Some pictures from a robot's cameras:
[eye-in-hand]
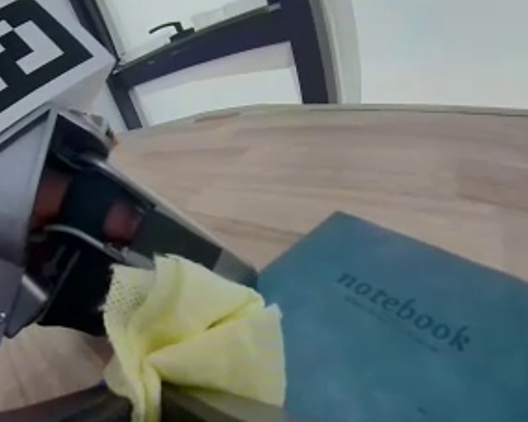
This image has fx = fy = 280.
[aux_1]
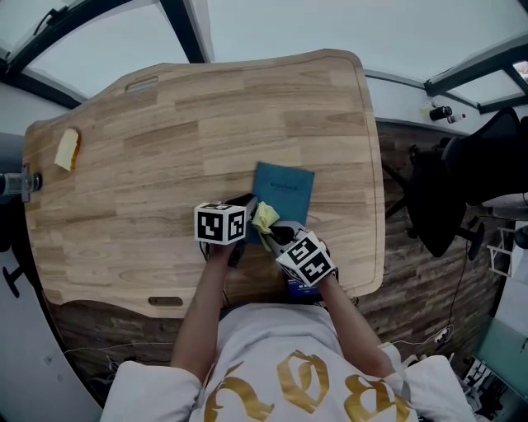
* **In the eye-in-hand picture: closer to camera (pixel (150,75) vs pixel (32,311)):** pixel (32,311)
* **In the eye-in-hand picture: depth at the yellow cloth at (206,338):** 9.6 cm
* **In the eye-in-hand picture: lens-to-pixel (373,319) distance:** 13.3 cm
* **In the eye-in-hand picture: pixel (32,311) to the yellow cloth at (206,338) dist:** 7.4 cm
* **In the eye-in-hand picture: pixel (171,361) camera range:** 8.6 cm
